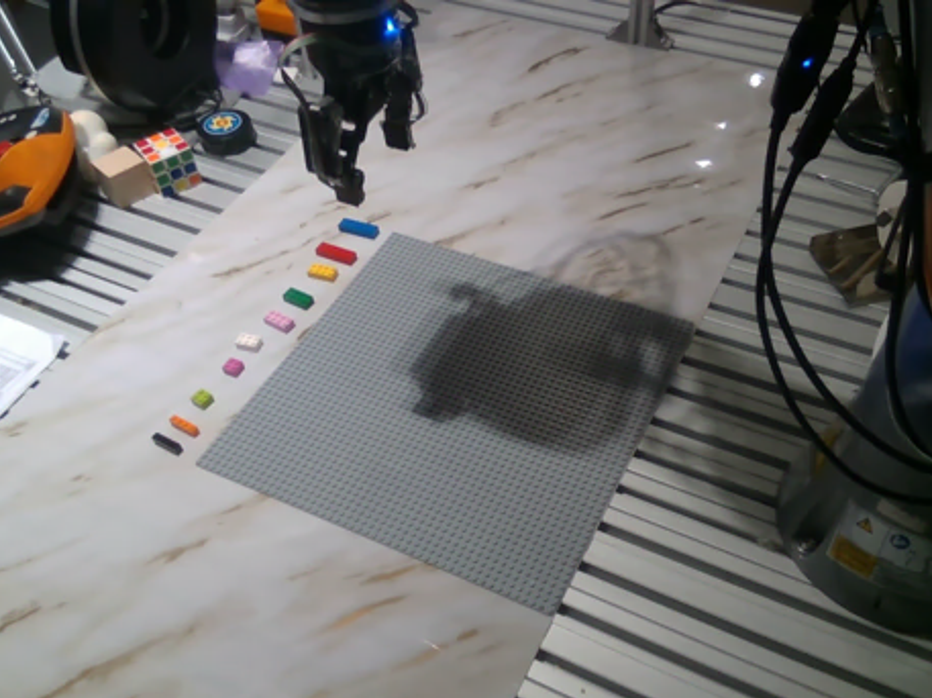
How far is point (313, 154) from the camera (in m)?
0.76
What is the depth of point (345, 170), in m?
0.77
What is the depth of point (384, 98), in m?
0.79
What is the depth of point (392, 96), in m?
0.80
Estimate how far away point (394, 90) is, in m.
0.79
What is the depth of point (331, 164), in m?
0.75
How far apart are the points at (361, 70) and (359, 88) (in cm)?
3.2
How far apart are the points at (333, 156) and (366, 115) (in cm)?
4.7
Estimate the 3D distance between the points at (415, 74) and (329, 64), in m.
0.12
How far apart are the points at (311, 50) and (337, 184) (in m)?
0.11
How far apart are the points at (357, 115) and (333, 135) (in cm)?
3.5
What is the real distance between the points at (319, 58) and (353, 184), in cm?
11.0
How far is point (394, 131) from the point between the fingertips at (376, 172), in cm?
4.5
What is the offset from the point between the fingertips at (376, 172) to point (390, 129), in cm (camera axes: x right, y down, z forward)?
1.1, -4.2, 1.5
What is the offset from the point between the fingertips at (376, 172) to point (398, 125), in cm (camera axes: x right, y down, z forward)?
1.9, -4.4, 0.7
